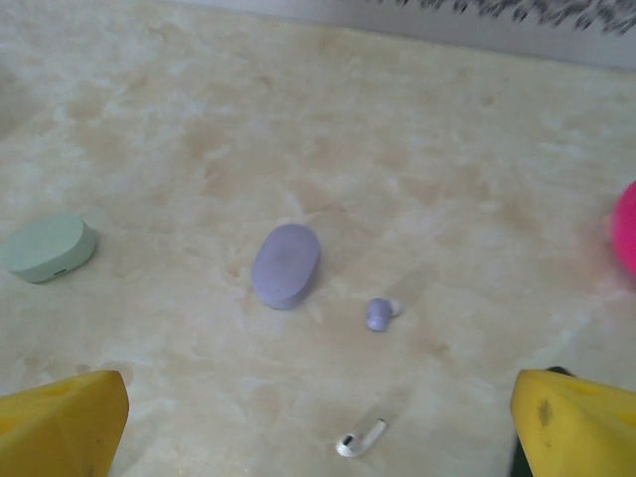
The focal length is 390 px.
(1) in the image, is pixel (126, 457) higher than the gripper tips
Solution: no
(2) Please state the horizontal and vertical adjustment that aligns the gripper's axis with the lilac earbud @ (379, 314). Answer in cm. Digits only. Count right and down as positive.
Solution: [4.0, 8.1]
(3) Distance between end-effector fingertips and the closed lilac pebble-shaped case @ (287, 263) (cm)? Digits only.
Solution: 17.1
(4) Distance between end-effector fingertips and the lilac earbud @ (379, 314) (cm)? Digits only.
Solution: 16.8
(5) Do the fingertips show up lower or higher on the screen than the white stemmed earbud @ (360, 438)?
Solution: higher
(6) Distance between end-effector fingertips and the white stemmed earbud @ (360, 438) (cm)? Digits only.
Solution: 15.9
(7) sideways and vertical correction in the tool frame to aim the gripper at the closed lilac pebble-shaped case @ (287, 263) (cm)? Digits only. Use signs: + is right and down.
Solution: [-2.0, 5.4]
